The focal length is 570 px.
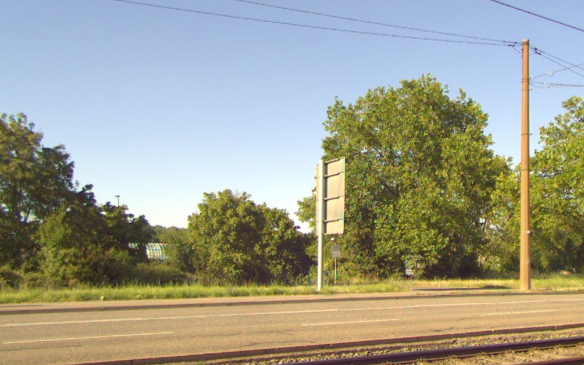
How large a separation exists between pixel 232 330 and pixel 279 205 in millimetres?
43226

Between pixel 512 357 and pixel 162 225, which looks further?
pixel 162 225

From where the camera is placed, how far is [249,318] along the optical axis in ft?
43.5

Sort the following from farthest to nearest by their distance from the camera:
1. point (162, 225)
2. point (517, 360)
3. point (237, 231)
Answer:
point (162, 225)
point (237, 231)
point (517, 360)

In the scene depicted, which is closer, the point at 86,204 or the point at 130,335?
the point at 130,335

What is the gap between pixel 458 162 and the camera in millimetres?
41708

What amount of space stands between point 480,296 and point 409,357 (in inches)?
539

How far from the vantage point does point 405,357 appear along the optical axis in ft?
28.6

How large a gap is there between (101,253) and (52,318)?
13310mm

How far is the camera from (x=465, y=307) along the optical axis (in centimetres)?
1636

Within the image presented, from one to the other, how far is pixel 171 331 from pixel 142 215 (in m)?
24.7

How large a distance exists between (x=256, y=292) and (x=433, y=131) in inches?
1318

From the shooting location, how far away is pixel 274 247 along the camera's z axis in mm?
51181

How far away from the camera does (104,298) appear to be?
1848 centimetres

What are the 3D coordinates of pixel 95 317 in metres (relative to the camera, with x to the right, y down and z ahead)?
(-4.69, 3.11, 13.60)

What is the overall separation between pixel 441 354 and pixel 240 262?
2328cm

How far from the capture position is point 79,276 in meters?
25.6

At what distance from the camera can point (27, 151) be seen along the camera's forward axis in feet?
105

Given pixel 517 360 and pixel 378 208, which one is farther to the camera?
pixel 378 208

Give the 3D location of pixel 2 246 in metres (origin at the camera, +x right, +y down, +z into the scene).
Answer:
(-13.03, 2.82, 26.17)

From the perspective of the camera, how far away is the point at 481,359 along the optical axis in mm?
8683

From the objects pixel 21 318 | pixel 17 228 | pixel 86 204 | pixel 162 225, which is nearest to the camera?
pixel 21 318

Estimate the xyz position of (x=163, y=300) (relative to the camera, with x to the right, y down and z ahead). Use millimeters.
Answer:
(-4053, 3593, 18012)
